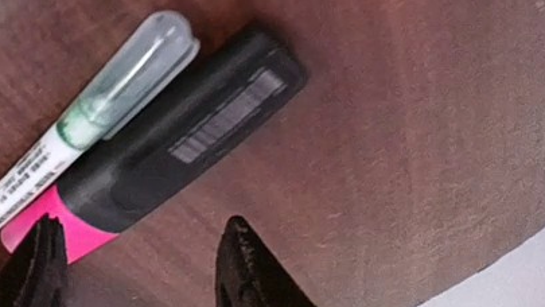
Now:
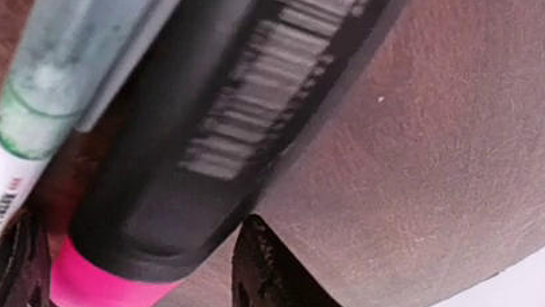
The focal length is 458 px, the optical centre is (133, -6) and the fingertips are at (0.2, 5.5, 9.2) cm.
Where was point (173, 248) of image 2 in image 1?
[135, 205]
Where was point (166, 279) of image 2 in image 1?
[116, 228]
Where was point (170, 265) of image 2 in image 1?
[126, 217]
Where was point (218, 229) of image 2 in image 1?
[167, 195]
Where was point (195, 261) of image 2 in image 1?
[141, 216]
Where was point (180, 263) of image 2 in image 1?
[134, 216]
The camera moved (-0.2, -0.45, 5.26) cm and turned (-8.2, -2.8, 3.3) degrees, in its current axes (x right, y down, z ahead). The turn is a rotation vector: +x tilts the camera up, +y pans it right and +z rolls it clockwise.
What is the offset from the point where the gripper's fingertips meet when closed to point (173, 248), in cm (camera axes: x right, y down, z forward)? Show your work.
In image 1: (135, 205)
Lens distortion: large, but it has little effect on this depth
Without the rotation = (135, 205) rotated by (8.2, 2.8, -3.3) degrees = (166, 129)
Parallax in y = 129 - 248 = -119 px
Pixels from centre = 129 - (-6) = 135 px
Depth = (focal length * move down - pixels from centre * move ahead) / parallax = (458 * (-0.45) - 135 * 5.26) / (-119) = (-206.1 - 710.1) / (-119) = -916.2 / (-119) = 7.7 cm
Right of the camera ~ 0.8 cm
Down from the camera ~ 4.8 cm
Offset = (right, down, depth) - fingertips = (0.8, 4.8, 7.7) - (0.2, 5.5, 9.2) = (0.6, -0.7, -1.5) cm
Between the fingers? maybe
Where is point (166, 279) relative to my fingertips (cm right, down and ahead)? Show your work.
In image 1: (116, 228)
Lens distortion: large, but it has little effect on this depth
Without the rotation = (116, 228) rotated by (8.2, 2.8, -3.3) degrees = (150, 150)
Parallax in y = 150 - 279 = -129 px
Pixels from centre = 150 - (-6) = 156 px
Depth = (focal length * move down - pixels from centre * move ahead) / parallax = (458 * (-0.45) - 156 * 5.26) / (-129) = (-206.1 - 820.56) / (-129) = -1026.66 / (-129) = 8.0 cm
Right of the camera ~ 0.7 cm
Down from the camera ~ 5.7 cm
Offset = (right, down, depth) - fingertips = (0.7, 5.7, 8.0) - (0.2, 5.5, 9.2) = (0.5, 0.2, -1.2) cm
Between the fingers? yes
